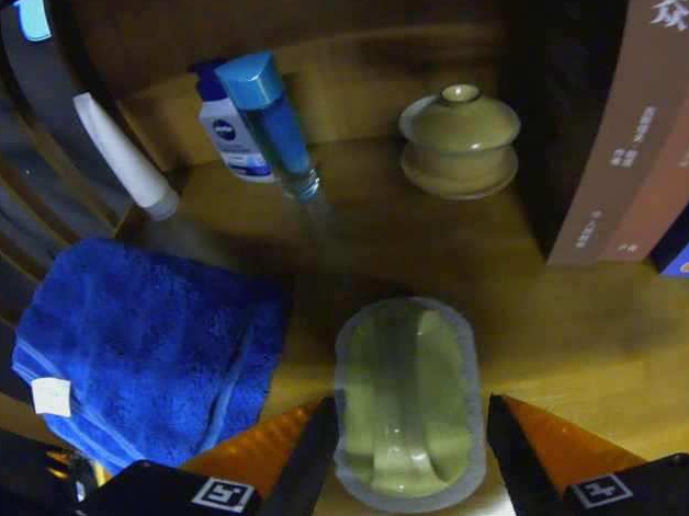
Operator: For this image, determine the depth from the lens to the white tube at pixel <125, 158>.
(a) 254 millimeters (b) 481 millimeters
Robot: a
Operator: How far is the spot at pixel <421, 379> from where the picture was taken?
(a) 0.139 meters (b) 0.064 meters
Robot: a
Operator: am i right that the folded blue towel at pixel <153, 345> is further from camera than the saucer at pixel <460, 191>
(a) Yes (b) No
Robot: b
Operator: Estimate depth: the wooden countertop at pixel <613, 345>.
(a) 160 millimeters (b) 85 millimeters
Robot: a
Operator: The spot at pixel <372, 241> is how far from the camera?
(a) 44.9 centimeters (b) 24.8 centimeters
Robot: b
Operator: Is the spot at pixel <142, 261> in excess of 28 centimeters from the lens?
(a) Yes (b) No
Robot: b
